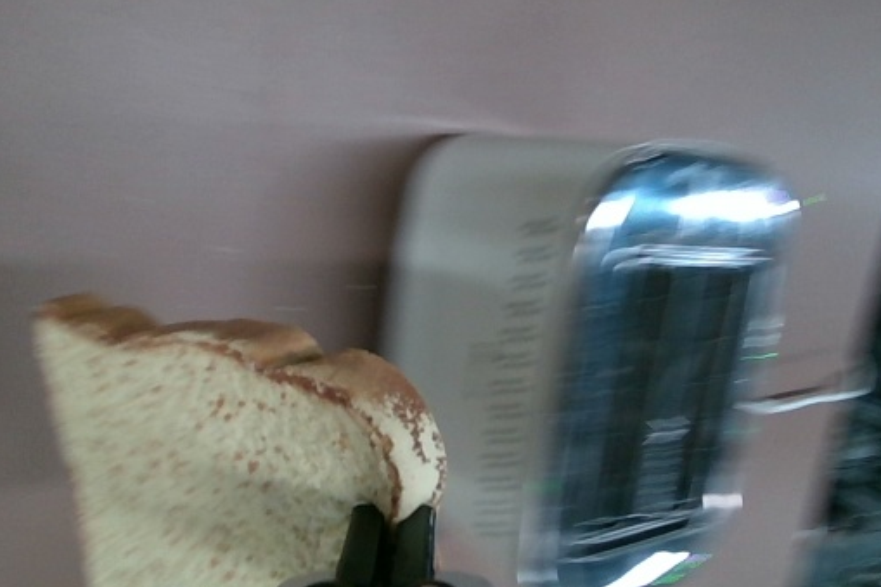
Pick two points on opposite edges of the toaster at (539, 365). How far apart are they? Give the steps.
True size ≈ 22.4 cm
Edge pixels: (385, 347), (753, 390)
Apparent size = √((753 − 385)² + (390 − 347)²) = 371 px
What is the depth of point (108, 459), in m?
0.19
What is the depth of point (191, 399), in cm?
17.4
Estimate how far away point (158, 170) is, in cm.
35.5
